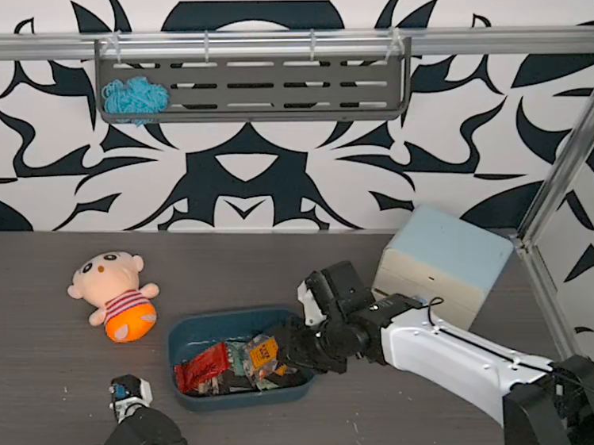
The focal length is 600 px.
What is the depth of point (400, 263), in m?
0.989
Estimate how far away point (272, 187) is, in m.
1.164
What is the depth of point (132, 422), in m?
0.602
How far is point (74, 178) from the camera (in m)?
1.167
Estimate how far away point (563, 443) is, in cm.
50.2
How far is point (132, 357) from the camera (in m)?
1.026
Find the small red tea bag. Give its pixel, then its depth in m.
(200, 374), 0.984 m
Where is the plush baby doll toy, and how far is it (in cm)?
(109, 280), 104.7 cm
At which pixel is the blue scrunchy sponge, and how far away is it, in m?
(135, 97), 0.920 m
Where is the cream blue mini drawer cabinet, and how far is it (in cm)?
(457, 262), 100.7 cm
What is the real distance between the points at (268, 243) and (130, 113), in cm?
42.9
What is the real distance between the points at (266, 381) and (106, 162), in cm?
51.6
